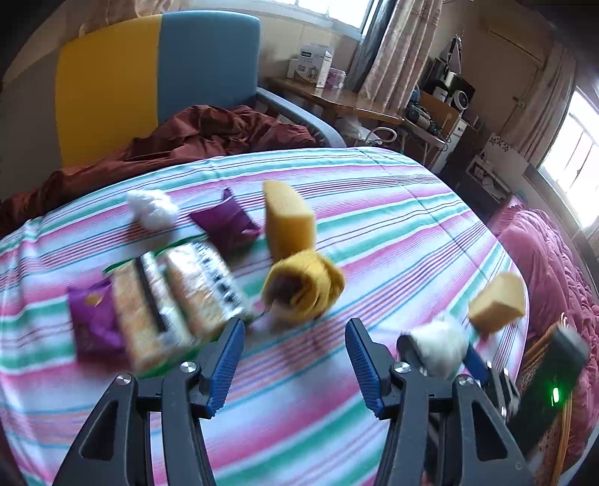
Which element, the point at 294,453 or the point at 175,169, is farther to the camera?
the point at 175,169

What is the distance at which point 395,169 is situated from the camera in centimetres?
45.7

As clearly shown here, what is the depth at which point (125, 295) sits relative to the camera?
14.6cm

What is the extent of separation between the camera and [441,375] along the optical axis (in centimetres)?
14.5

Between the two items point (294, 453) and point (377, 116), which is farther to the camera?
point (377, 116)

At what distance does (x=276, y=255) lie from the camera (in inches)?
8.46

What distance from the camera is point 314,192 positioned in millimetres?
317

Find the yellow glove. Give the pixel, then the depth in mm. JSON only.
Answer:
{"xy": [303, 288], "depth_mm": 151}

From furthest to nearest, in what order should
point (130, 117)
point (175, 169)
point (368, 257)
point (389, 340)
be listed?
point (130, 117) → point (175, 169) → point (368, 257) → point (389, 340)

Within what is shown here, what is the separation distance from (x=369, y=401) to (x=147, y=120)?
0.867 metres

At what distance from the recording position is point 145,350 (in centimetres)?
12.8

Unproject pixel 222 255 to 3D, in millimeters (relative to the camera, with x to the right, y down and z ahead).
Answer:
(-69, -6, 216)

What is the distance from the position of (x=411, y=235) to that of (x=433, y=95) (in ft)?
6.956

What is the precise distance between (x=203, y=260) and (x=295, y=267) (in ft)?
0.281

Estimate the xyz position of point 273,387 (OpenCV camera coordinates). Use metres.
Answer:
(-0.016, 0.094, 0.152)

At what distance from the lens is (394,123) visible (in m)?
0.893

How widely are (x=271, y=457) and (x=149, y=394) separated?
0.110m

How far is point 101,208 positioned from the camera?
214 millimetres
